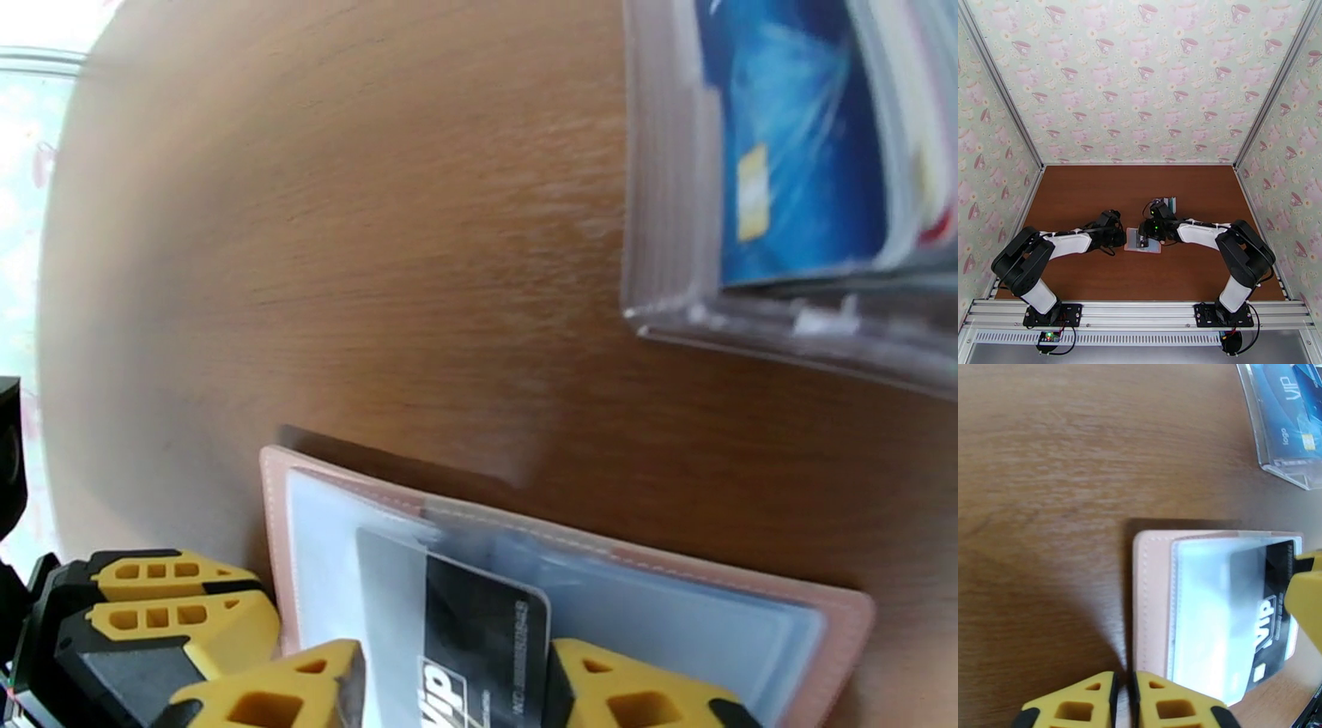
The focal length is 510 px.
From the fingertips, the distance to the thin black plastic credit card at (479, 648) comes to 1 centimetre.
